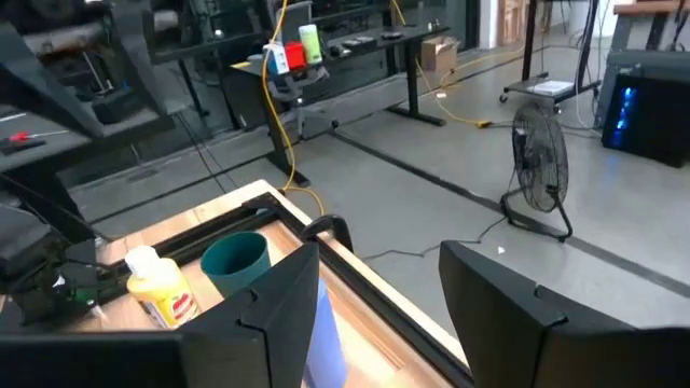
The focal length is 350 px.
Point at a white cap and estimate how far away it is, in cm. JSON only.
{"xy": [142, 258], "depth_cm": 35.2}
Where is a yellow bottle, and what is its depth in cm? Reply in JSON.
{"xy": [156, 283], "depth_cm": 35.5}
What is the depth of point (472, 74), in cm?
415.3
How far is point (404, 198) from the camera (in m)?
2.195
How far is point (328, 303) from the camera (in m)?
0.324
